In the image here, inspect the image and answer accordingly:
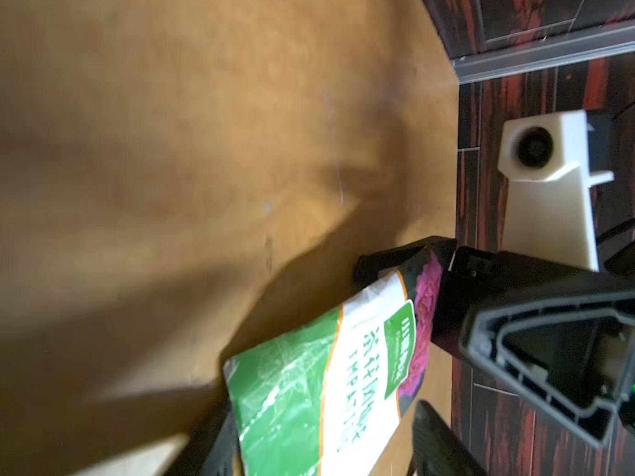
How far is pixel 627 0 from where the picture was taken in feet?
1.25

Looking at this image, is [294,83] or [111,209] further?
[294,83]

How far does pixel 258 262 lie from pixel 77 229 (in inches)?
2.16

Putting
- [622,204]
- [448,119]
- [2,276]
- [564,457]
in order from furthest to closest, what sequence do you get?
1. [564,457]
2. [622,204]
3. [448,119]
4. [2,276]

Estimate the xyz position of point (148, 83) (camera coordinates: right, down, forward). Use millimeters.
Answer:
(-40, -34, 73)

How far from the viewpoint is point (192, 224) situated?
0.08m

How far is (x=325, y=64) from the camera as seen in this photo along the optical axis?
14.2cm

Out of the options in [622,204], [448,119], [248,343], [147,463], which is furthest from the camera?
[622,204]

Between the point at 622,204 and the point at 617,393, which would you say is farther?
the point at 622,204

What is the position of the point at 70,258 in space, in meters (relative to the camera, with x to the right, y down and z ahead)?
(-0.049, 0.004, 0.061)

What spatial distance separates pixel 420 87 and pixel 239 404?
11.99 inches

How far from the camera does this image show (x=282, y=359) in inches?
3.87

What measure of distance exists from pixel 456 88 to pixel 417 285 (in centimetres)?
48.3

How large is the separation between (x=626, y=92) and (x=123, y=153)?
68.5 cm

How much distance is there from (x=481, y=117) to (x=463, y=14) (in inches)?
9.04

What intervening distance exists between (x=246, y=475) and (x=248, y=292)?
54 mm

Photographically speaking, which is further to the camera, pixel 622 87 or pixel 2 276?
pixel 622 87

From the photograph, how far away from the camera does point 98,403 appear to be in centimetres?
6.5

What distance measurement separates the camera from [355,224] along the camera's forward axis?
0.588ft

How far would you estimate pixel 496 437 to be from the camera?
24.76 inches

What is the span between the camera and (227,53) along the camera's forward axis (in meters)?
0.09

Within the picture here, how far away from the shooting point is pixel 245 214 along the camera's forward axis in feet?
0.33

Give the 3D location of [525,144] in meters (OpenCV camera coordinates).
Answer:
(0.105, -0.044, 0.155)
